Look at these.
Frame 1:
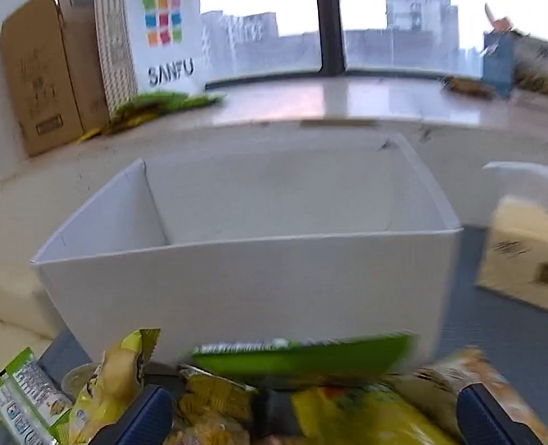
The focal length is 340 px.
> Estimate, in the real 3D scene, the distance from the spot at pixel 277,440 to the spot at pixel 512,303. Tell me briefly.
Around 10.0 in.
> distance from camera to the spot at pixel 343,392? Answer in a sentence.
I'd estimate 6.9 in.
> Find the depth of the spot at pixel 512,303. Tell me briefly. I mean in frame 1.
About 10.0 in from the camera.
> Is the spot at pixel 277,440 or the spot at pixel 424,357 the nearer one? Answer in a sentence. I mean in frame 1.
That would be the spot at pixel 277,440.
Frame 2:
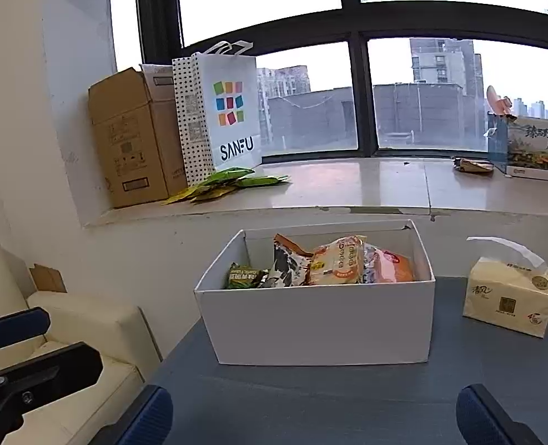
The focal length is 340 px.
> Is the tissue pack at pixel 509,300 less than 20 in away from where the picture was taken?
Yes
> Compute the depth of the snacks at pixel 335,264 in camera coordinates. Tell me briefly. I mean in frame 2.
16.8 in or so.
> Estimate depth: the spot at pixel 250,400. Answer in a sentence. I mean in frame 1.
That's 7.4 in.
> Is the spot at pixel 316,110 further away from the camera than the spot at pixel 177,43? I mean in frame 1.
No
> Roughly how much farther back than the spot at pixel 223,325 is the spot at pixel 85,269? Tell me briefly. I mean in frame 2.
About 21.9 in.
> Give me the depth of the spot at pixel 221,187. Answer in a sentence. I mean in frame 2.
The depth is 33.1 in.
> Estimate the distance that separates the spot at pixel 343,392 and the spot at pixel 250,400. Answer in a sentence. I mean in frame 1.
That's roughly 2.3 in.
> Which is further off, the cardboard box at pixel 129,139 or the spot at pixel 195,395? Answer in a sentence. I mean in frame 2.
That would be the cardboard box at pixel 129,139.
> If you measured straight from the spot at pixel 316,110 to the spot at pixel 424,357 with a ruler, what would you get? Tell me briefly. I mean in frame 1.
About 13.1 in, straight-line.
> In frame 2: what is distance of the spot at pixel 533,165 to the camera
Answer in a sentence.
The depth is 26.3 in.
